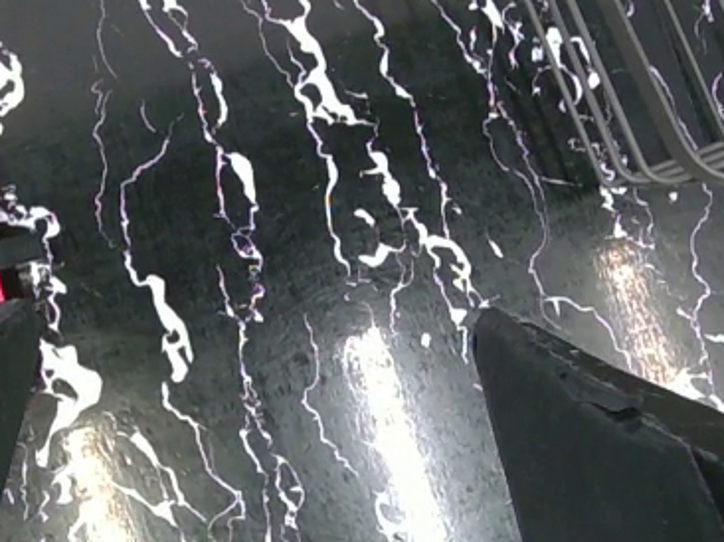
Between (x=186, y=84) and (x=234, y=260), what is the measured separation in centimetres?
9.2

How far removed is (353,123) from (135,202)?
0.117 meters

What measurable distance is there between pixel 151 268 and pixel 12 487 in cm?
12.0

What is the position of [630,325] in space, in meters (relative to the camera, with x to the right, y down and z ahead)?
(0.136, 0.027, 0.415)

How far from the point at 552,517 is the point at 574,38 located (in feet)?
1.164

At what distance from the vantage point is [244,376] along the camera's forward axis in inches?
14.64

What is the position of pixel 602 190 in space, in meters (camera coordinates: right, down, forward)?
(0.124, -0.042, 0.419)

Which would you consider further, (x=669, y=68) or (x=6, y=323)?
(x=669, y=68)

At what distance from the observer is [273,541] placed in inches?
14.52

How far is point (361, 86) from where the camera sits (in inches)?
15.59

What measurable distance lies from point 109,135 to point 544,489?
1.001ft

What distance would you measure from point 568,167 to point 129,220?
228 mm

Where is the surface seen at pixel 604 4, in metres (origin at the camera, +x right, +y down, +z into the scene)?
(0.126, -0.140, 0.415)

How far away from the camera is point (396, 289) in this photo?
1.283ft

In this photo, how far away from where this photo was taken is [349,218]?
1.276 feet

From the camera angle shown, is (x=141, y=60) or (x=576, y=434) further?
(x=141, y=60)

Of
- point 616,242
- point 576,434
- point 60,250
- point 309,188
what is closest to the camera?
point 576,434

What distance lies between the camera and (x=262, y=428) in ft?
1.219

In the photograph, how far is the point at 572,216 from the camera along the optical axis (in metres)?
0.414

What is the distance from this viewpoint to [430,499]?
1.266ft

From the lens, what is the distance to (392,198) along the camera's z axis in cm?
39.4

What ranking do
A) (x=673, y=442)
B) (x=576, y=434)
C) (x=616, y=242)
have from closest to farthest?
(x=673, y=442)
(x=576, y=434)
(x=616, y=242)

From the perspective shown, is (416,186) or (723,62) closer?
(416,186)
